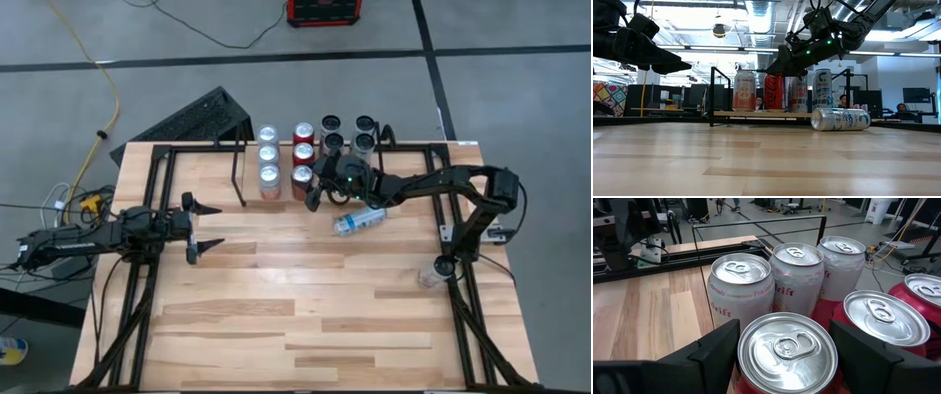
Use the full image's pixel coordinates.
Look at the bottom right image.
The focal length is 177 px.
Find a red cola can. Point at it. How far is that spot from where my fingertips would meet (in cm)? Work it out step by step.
Where the fingertips would meet: pixel (785, 327), depth ≈ 10.9 cm
Red cola can: pixel (787, 360), depth ≈ 8.7 cm
Ahead = object depth − fingertip depth = 8.7 − 10.9 = -2.2 cm
Right of the fingertips ≈ -0.2 cm
Down from the fingertips ≈ 1.3 cm
Total distance = √(ahead² + right² + down²) = √((-2.2)² + (-0.2)² + 1.3²) = 2.6 cm
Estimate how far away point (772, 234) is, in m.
3.144
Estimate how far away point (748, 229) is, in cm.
317.3
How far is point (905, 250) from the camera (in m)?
2.613
